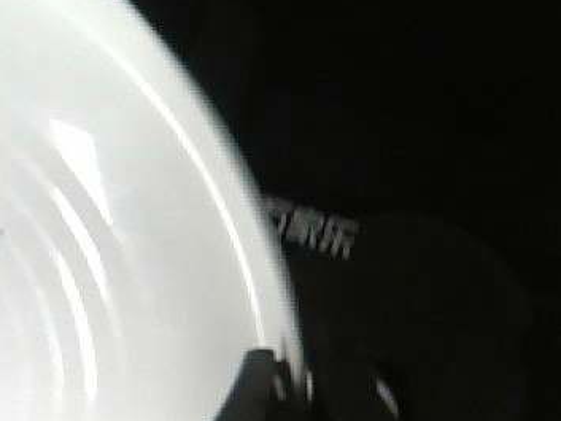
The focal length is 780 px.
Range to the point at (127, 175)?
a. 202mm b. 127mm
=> b
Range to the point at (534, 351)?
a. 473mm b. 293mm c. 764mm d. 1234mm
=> b
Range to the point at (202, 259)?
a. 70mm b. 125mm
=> b
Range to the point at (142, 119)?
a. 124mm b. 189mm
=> a
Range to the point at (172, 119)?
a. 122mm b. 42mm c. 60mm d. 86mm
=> a
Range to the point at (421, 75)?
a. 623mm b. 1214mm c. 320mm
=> c
